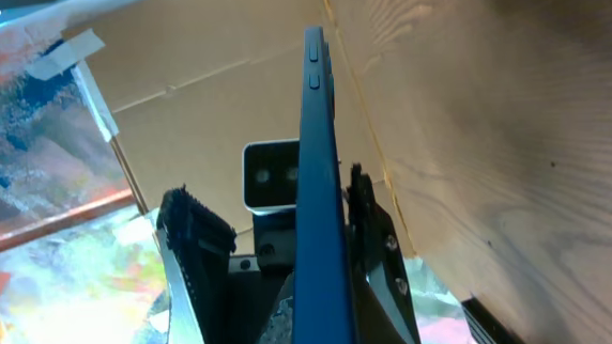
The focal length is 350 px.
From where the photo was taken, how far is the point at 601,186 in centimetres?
18.7

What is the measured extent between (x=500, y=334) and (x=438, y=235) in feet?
0.602

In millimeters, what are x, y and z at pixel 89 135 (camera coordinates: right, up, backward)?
(-518, 88, -841)

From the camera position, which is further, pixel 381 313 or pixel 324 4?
pixel 324 4

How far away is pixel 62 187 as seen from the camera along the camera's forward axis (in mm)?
865

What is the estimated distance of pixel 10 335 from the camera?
36.82 inches

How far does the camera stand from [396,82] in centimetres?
50.1

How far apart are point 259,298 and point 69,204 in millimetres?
899

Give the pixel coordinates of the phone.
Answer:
(319,193)

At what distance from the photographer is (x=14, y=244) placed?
88.8 centimetres

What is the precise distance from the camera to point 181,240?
4.67 inches

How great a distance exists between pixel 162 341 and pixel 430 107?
3.047 ft

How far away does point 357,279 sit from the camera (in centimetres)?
8.4

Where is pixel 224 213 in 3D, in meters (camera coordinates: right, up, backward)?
(-0.202, -0.103, -0.872)

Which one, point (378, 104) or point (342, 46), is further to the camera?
point (342, 46)

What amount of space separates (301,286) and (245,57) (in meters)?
0.801

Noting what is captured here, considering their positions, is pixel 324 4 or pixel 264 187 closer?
pixel 264 187

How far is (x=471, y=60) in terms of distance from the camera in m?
0.278
